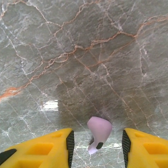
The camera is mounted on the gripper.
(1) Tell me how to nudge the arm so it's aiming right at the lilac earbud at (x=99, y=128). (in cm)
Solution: You'd go 0.1 centimeters right and 0.7 centimeters up.
